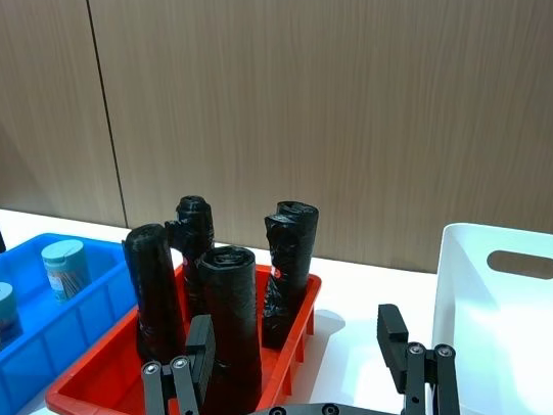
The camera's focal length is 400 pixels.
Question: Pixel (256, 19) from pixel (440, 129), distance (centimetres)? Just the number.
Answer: 29

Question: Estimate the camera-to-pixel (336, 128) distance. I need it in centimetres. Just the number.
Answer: 57

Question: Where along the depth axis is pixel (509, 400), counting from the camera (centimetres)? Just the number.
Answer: 40

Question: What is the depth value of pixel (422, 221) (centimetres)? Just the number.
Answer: 58

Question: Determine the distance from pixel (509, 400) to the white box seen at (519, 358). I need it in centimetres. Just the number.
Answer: 6

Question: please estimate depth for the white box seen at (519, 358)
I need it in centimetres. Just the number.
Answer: 44

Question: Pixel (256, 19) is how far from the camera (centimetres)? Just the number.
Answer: 55

